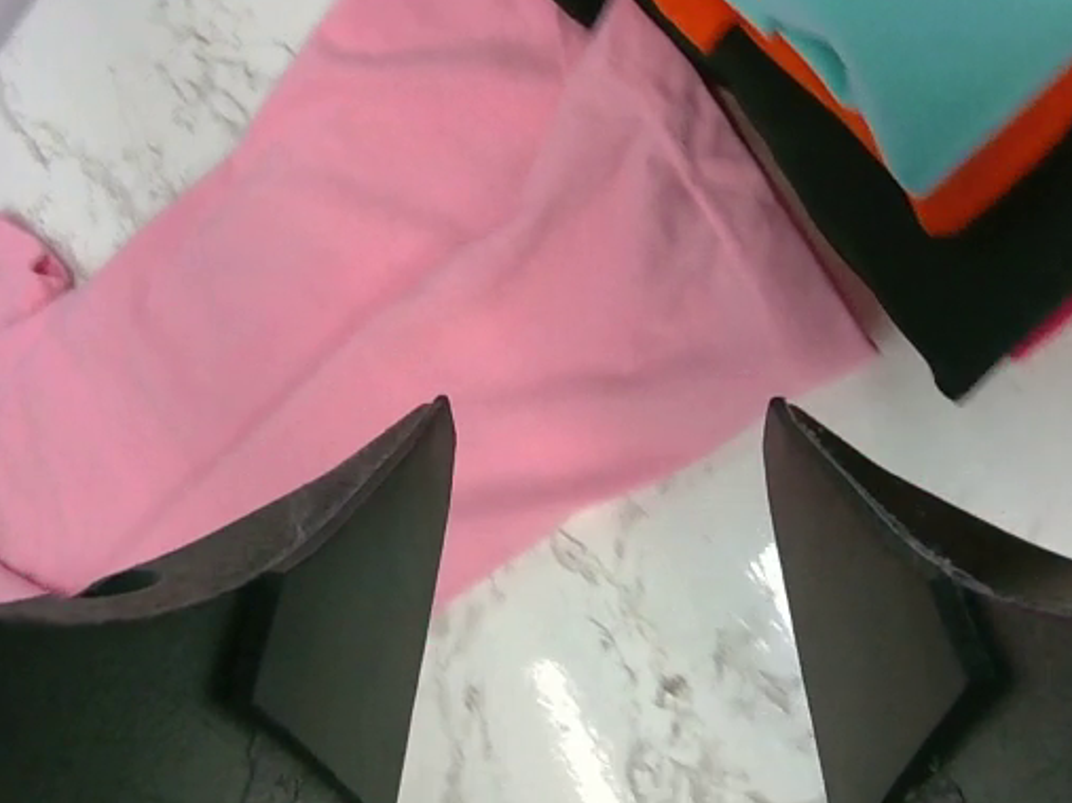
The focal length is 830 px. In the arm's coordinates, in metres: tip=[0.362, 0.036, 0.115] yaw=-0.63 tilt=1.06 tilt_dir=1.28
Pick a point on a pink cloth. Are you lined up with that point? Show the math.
Pink cloth: at (491, 206)
Where the gripper would land if lowered vertically: (795, 412)
Gap right in the image ≈ -0.109 m
Gap up in the image ≈ 0.074 m
Image right, in the arm's axes = (cos(yaw), sin(yaw)) = (cos(-0.63), sin(-0.63)) = (0.808, -0.589)
Image up, in the arm's axes = (-sin(yaw), cos(yaw)) = (0.589, 0.808)
Move = gap right * image right + gap up * image up = -0.109 * (0.808, -0.589) + 0.074 * (0.589, 0.808) = (-0.044, 0.124) m
Goal = tip + move = (0.362, 0.036) + (-0.044, 0.124) = (0.318, 0.160) m
Length of the move = sqrt((-0.044)^2 + 0.124^2) = 0.132 m
Lined up (within 0.02 m)? 0.132 >= 0.02, so no
